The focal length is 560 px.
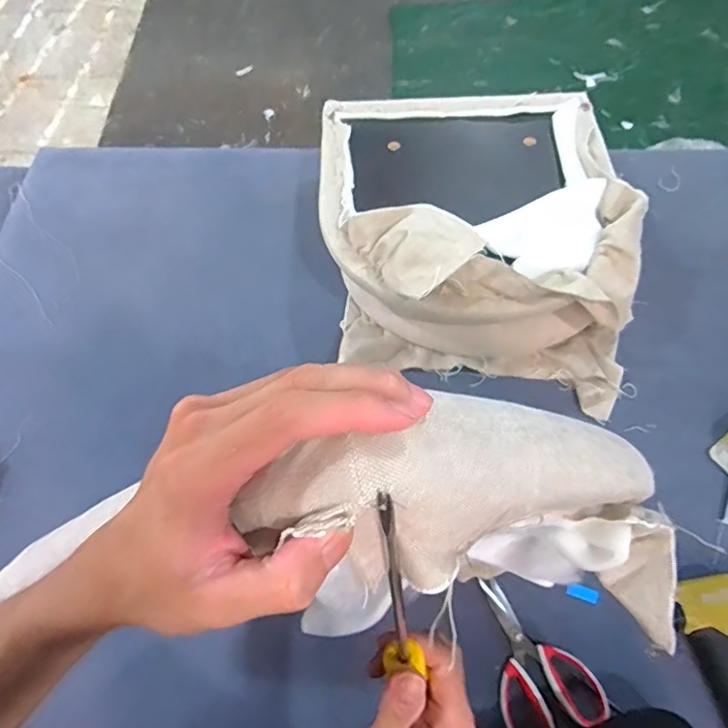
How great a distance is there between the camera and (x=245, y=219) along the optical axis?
1.004m

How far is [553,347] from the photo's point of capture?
837mm

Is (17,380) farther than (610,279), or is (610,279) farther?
(17,380)

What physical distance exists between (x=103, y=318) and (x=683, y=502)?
909 millimetres

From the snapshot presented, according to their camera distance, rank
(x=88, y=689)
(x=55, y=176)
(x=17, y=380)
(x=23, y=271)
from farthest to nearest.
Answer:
(x=55, y=176) → (x=23, y=271) → (x=17, y=380) → (x=88, y=689)

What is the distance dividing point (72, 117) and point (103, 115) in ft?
0.420

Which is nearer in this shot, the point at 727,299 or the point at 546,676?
the point at 546,676

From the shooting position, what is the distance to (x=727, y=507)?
0.743 metres

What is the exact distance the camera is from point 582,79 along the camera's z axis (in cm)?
253.8

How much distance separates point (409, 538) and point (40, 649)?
7.14 inches

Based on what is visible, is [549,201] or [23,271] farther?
[23,271]

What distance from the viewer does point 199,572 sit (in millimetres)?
206

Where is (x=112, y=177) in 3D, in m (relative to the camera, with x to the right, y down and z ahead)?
(-0.484, -0.358, 1.075)

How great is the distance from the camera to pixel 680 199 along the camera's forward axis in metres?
1.022

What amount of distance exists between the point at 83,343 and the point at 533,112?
0.826m

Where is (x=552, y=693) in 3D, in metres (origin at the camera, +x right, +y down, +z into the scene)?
(0.211, 0.370, 0.622)

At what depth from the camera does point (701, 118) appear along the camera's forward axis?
228.8cm

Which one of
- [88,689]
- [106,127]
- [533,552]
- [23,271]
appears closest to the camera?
[533,552]

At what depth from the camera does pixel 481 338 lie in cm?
84.2

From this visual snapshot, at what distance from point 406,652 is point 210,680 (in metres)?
0.394

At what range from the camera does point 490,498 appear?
0.243 m

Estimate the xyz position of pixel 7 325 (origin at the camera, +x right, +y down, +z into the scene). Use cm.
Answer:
(-58.0, -6.3, 89.9)

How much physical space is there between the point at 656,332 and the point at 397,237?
1.533ft
